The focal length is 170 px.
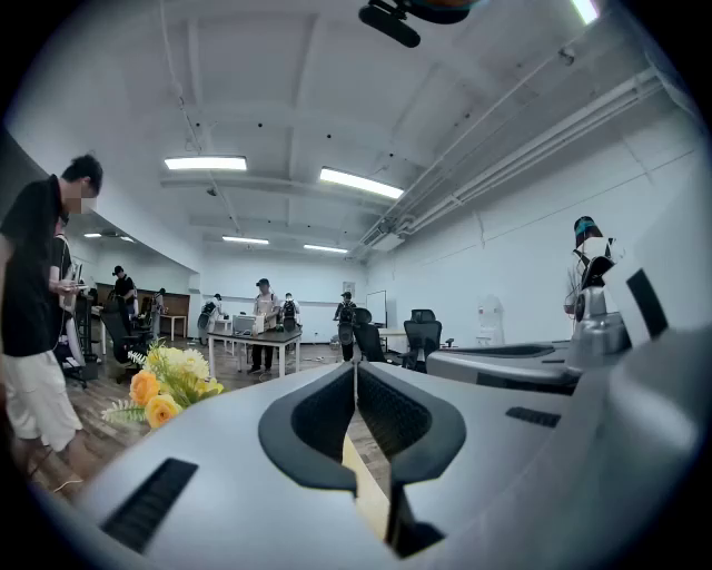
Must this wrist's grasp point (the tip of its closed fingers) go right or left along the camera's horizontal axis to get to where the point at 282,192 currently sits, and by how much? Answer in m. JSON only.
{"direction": "left", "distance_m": 1.416}

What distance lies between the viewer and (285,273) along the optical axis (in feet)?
17.410

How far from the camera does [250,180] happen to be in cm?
264.5

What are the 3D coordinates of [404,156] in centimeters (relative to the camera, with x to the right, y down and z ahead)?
(84.3, -214.6, 243.0)

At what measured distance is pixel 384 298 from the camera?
15.155 ft

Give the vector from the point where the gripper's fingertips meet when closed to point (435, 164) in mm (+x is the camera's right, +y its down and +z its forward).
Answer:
(1149, -1747, 1889)

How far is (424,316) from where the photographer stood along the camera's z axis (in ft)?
6.693

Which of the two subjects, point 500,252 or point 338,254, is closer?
point 500,252

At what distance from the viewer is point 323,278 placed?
5.722 meters

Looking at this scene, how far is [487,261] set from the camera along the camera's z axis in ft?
7.443

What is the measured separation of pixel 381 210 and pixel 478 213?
2.037m

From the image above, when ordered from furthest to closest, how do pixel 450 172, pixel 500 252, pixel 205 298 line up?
pixel 205 298 → pixel 450 172 → pixel 500 252

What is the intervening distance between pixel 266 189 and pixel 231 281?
3.380 meters

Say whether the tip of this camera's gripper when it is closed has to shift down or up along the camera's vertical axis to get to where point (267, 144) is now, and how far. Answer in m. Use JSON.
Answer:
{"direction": "up", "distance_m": 2.304}

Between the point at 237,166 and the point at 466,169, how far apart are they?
3.610 meters

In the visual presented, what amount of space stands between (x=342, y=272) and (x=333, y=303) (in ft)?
3.795

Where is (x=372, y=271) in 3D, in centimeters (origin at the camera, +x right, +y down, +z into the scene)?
(61.0, -38.4, 597.2)

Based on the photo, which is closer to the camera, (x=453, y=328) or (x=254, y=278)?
(x=453, y=328)

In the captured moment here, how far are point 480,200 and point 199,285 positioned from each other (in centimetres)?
737.1

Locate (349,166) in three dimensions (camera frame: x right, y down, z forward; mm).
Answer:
(-94, -2119, 2737)

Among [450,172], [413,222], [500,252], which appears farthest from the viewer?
[413,222]

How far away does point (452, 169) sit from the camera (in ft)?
7.831

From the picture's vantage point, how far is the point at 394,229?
3.790 m

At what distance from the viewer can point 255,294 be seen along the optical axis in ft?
15.973

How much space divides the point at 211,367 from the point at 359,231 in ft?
15.130

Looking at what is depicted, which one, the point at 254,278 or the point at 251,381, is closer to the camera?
the point at 251,381

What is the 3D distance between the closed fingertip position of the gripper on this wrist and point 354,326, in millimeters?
1815
